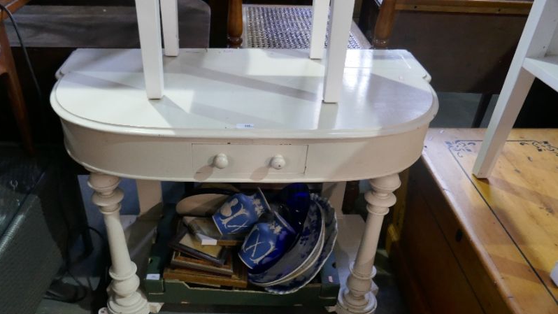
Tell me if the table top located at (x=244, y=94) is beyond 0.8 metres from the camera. yes
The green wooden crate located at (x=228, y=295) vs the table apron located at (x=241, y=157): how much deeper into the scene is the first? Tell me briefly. 0.4 metres more distance.
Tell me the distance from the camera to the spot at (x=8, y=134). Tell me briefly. 2.2 metres or so.
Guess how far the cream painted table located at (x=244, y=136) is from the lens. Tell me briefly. Estimated at 1.7 metres.
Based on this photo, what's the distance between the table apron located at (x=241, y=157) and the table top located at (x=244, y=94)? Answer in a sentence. That's roughly 0.2 metres.
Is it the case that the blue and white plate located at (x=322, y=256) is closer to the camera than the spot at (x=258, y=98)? no
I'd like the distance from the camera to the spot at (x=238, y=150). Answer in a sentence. The camera is 1.7 metres from the spot at (x=238, y=150).
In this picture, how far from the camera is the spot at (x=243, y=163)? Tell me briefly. 1.7 metres, roughly.
